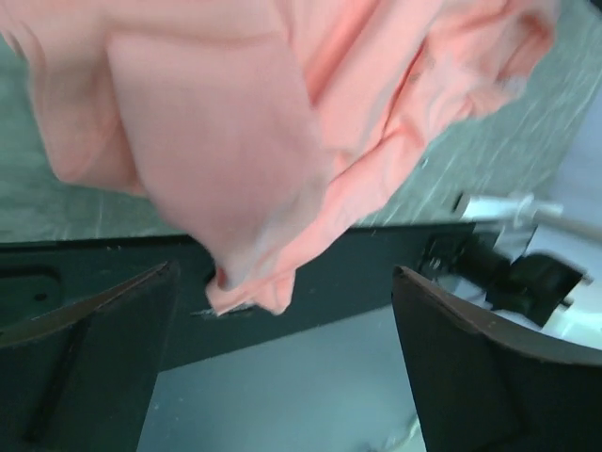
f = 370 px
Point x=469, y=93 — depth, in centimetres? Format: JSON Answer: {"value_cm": 38.6}
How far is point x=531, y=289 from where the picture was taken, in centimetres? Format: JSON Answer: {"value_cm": 44.0}
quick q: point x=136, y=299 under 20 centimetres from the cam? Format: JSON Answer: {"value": true}
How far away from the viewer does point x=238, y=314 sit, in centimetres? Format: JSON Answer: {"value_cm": 32.7}
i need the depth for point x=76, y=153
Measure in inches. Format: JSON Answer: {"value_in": 7.5}
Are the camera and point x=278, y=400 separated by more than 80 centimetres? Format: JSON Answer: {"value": false}
